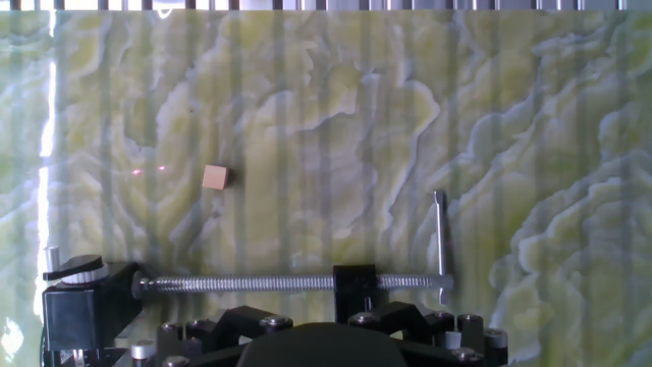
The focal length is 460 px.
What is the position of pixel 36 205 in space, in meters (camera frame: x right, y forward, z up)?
(-0.254, 0.400, -0.023)

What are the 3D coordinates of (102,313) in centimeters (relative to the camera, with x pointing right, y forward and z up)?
(-16.1, 32.8, -9.5)

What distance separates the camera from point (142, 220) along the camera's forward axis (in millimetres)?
402

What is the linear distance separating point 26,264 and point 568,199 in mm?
478

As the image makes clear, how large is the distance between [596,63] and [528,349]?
261 mm

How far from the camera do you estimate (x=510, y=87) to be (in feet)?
1.352

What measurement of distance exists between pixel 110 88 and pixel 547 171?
391 mm

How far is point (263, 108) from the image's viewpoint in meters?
0.405

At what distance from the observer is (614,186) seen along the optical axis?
412 millimetres

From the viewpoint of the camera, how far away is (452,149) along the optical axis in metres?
0.409

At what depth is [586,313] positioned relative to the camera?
409mm

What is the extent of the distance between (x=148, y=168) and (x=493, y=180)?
0.997ft

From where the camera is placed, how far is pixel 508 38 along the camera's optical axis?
0.413m

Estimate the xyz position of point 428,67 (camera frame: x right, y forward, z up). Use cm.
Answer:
(8.8, 41.0, 9.9)

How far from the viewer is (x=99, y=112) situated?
0.401 metres

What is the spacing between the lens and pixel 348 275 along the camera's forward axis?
385 millimetres

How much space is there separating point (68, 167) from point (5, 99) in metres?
0.081

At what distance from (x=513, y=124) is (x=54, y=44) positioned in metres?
0.409
